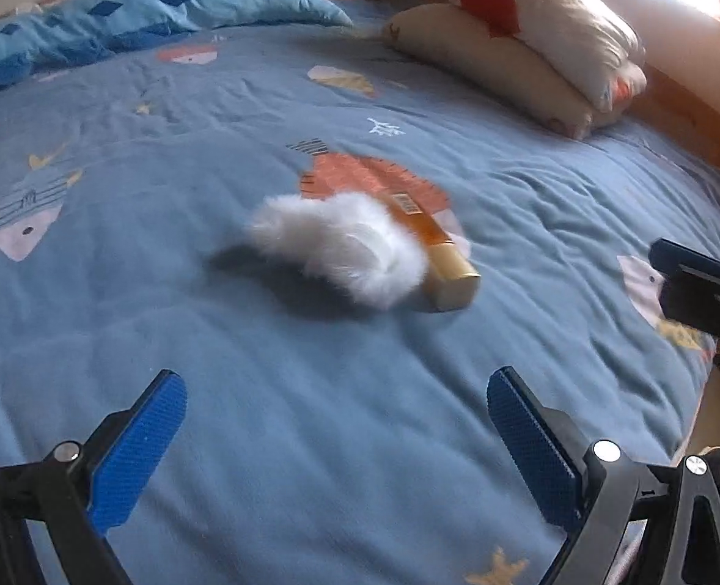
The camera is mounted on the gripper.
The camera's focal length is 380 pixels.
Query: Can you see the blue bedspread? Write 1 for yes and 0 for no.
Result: 1
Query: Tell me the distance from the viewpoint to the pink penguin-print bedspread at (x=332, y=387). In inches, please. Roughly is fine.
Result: can't see any pink penguin-print bedspread
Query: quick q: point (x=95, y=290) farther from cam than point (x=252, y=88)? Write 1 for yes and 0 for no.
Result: 0
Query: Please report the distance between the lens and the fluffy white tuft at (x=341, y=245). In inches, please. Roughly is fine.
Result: 9 inches
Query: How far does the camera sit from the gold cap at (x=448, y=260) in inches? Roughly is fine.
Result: 9 inches
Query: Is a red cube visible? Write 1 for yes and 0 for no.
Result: 0
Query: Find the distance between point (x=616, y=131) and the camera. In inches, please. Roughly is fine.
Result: 25 inches
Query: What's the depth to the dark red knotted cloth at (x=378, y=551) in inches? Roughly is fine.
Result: can't see any dark red knotted cloth
